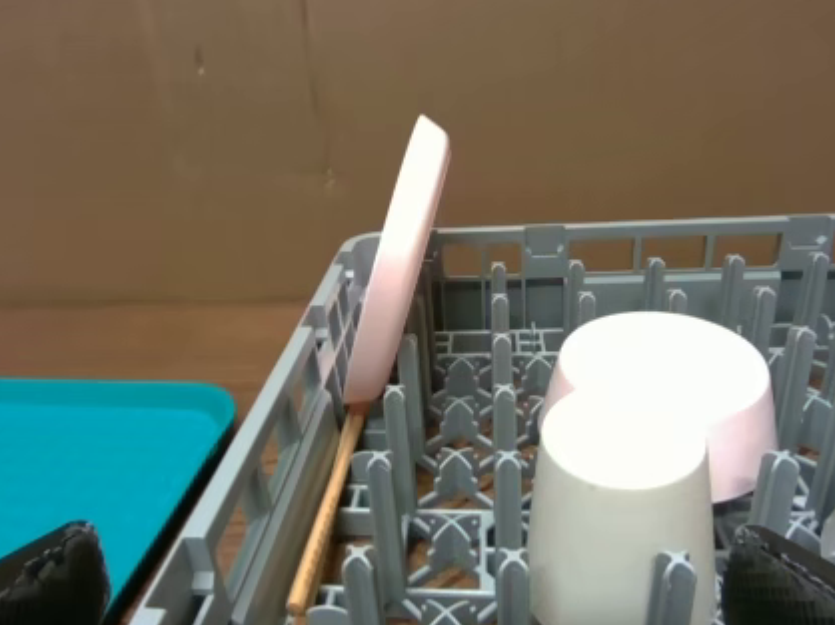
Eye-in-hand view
Right now, the small white cup at (624, 480) is 14.2 centimeters from the gripper tips.
Looking down the gripper's axis, the fingertips are behind the pink bowl at (664, 360) by 21.1 centimeters.
The side offset from the fingertips to the pink bowl at (664, 360) works out to 12.3 centimeters right.
